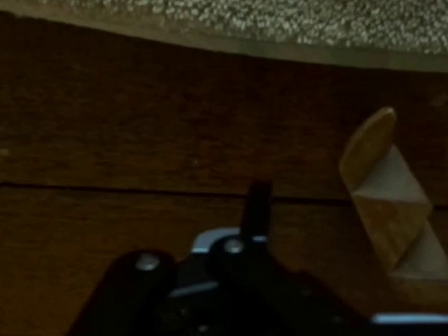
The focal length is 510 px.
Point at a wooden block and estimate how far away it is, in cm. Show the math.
Pixel: (394, 223)
Edge pixels: (362, 225), (428, 199)
Size in pixels = √((428 - 362)² + (225 - 199)²) = 71 px
Actual size ≈ 2.5 cm
Distance from the camera = focal length · actual size / size in pixels = 510 · 2.5 / 71 = 18.0 cm
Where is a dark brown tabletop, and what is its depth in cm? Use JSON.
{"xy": [21, 110], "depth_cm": 16.5}
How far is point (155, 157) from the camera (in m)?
0.175
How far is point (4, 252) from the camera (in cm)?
17.9
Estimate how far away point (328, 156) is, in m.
0.181
